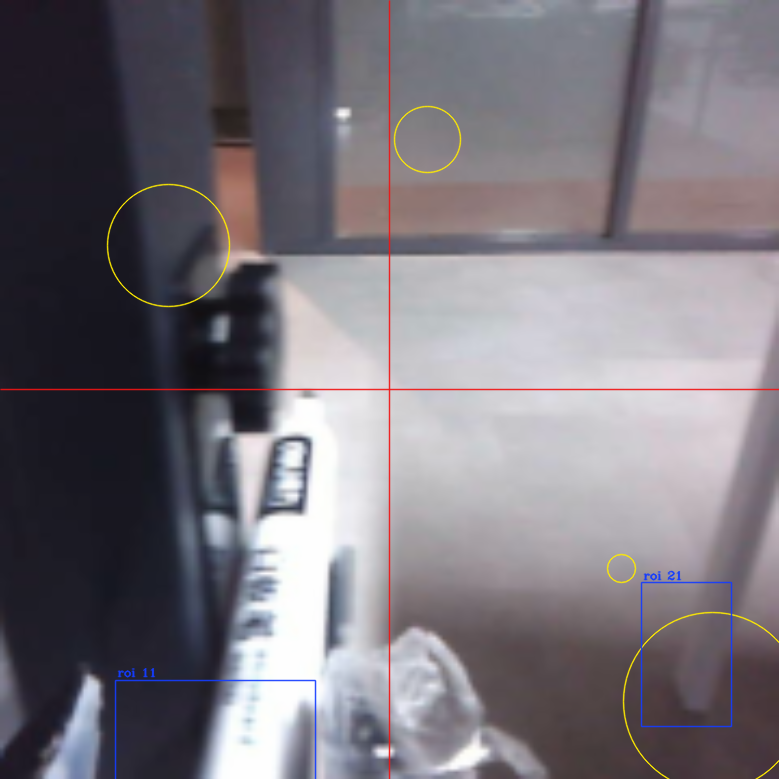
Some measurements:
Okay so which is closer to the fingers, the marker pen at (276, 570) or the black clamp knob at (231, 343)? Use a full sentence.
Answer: Relative to the fingertips, the closer of the marker pen at (276, 570) and the black clamp knob at (231, 343) is the marker pen.
